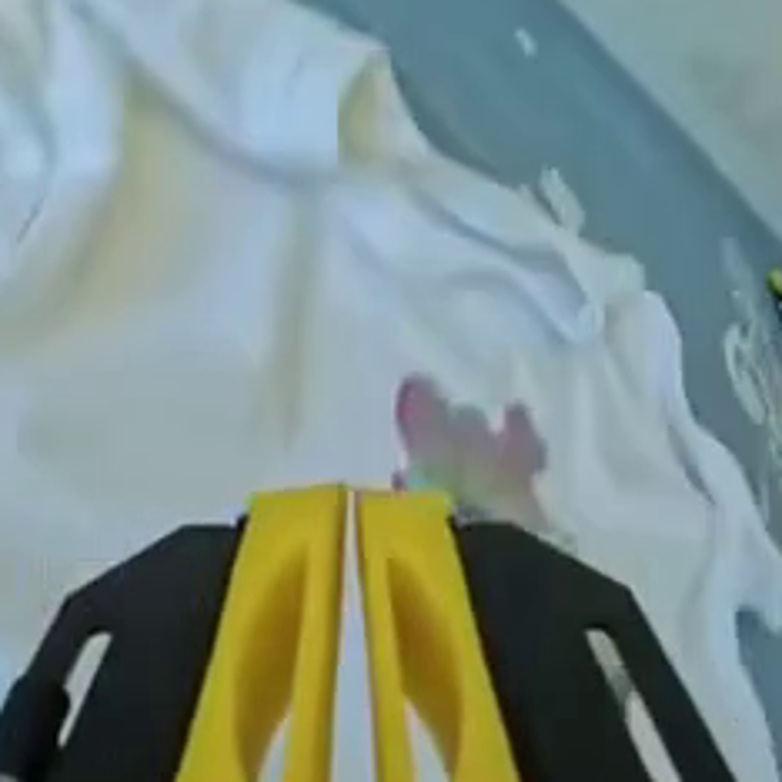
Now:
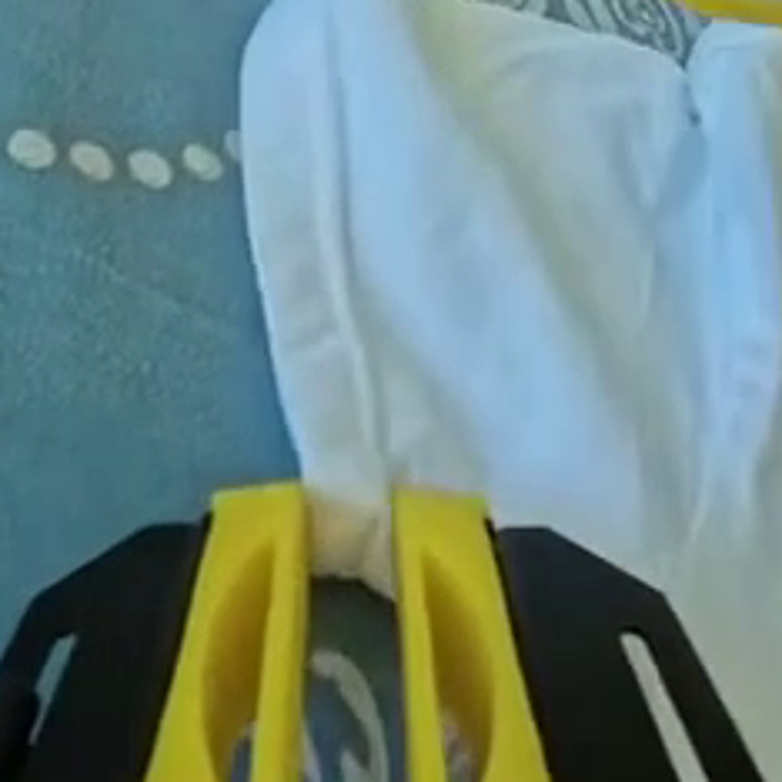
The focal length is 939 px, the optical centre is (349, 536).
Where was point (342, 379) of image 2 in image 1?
out of view
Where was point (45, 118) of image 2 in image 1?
out of view
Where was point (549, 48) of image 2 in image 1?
out of view
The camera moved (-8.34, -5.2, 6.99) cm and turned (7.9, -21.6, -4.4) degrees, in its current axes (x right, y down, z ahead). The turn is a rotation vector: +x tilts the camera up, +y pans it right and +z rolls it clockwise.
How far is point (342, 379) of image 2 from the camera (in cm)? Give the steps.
Same point in image 1: out of view, so can't triangulate
Depth by eye ≈ 21.2 cm
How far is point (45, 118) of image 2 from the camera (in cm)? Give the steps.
Same point in image 1: out of view, so can't triangulate
Depth by eye ≈ 20.5 cm
